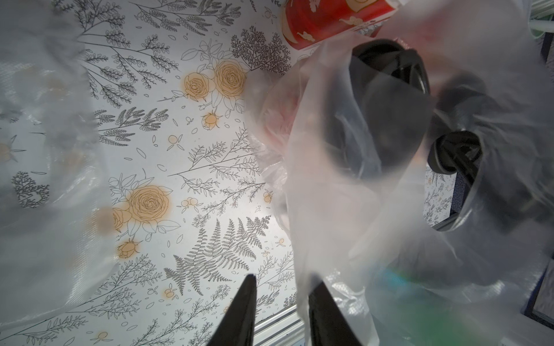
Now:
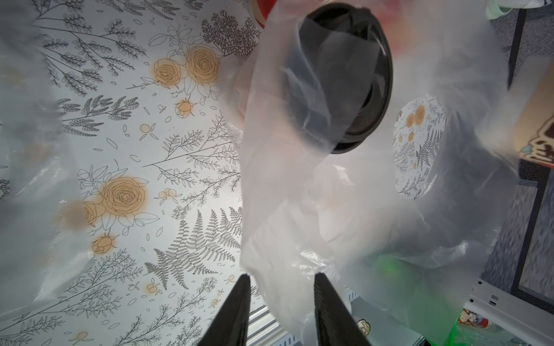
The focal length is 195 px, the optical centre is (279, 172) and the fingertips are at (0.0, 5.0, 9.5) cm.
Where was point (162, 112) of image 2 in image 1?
[189, 124]
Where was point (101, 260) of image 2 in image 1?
[124, 264]
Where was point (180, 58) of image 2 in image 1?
[209, 72]
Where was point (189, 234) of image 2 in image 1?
[207, 242]
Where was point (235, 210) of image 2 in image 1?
[251, 220]
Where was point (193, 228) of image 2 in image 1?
[211, 236]
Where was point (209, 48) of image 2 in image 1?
[237, 62]
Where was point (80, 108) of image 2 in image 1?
[114, 119]
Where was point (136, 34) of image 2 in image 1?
[170, 49]
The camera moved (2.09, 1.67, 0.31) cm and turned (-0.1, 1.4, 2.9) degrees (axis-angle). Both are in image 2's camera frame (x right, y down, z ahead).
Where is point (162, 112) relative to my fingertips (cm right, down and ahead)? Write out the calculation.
Same point in image 1: (189, 124)
Lens distortion: small
Corrected for the turn = (189, 124) rotated by (0.1, -1.4, -2.9) degrees = (181, 128)
Parallax in x = 181 − 162 = 19 px
Pixels from centre = 181 − 279 = -98 px
Depth = (focal length × move right − pixels from centre × move ahead) / parallax = (195 × 2.09 − (-98) × 0.31) / 19 = (407.55 − (-30.38)) / 19 = 437.93 / 19 = 23.0 cm
Right of the camera ≈ -13.8 cm
Down from the camera ≈ -6.6 cm
From the fingertips = (right, down, depth) − fingertips = (-13.8, -6.6, 23.0) − (0.0, 5.0, 9.5) = (-13.8, -11.6, 13.5) cm
Would the fingertips close on that exact spot? no
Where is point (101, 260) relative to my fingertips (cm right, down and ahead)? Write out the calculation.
Same point in image 1: (124, 264)
Lens distortion: small
Corrected for the turn = (124, 264) rotated by (0.1, -1.4, -2.9) degrees = (121, 273)
Parallax in x = 121 − 101 = 20 px
Pixels from centre = 121 − 279 = -158 px
Depth = (focal length × move right − pixels from centre × move ahead) / parallax = (195 × 2.09 − (-158) × 0.31) / 20 = (407.55 − (-48.98)) / 20 = 456.53 / 20 = 22.8 cm
Right of the camera ≈ -20.9 cm
Down from the camera ≈ 9.7 cm
From the fingertips = (right, down, depth) − fingertips = (-20.9, 9.7, 22.8) − (0.0, 5.0, 9.5) = (-20.9, 4.7, 13.3) cm
Would the fingertips close on that exact spot? no
